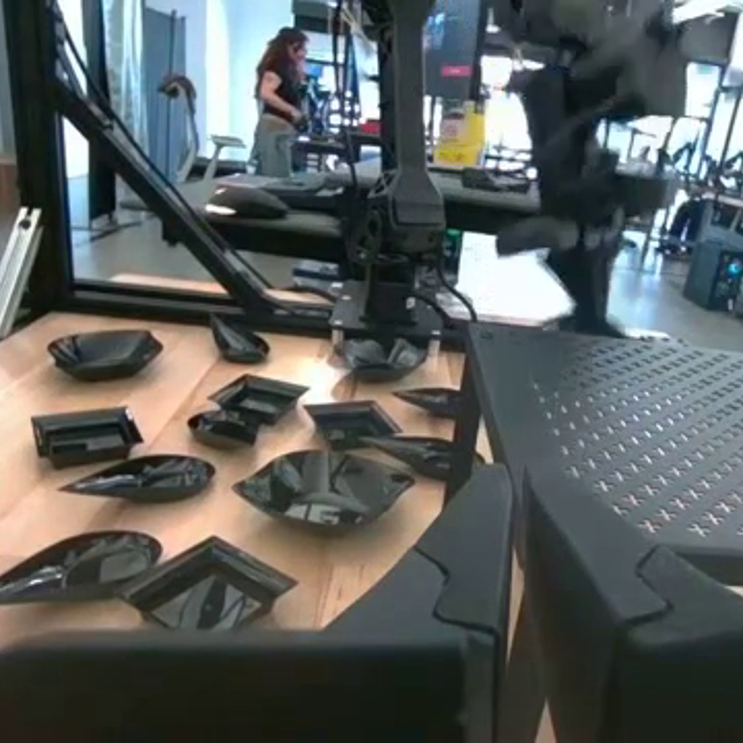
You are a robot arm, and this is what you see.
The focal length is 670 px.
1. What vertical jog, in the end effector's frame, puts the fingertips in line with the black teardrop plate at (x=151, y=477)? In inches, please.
5.9 in down.
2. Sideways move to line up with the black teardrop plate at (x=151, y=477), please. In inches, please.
7.9 in to the left.
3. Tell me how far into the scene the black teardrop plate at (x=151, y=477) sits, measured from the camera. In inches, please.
Around 16.5 in.
